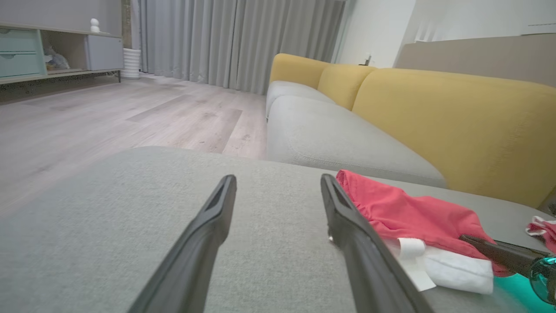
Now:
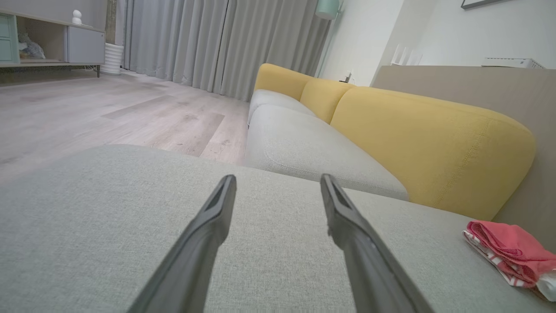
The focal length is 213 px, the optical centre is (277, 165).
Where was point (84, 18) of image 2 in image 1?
[102, 26]
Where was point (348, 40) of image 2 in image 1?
[365, 20]
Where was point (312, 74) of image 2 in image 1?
[329, 60]
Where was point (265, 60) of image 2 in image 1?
[278, 50]
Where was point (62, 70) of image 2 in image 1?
[86, 78]
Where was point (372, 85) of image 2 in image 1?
[396, 66]
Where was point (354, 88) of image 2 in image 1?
[376, 71]
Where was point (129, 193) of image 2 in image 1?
[162, 196]
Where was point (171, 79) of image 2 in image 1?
[188, 78]
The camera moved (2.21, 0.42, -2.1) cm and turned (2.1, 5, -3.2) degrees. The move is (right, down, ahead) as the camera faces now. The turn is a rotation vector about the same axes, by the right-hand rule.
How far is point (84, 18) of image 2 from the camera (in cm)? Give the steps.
Match in image 1: (102, 26)
Lens distortion: too large to triangulate
Depth by eye ≈ 220.8 cm
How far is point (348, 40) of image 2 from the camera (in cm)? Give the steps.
Match in image 1: (365, 20)
Lens distortion: small
Corrected for the turn = (365, 20) rotated by (-2.1, -5, 3.2) degrees = (349, 40)
Parallax in x = 349 - 348 = 1 px, too small to triangulate
Depth by eye ≈ 247.3 cm
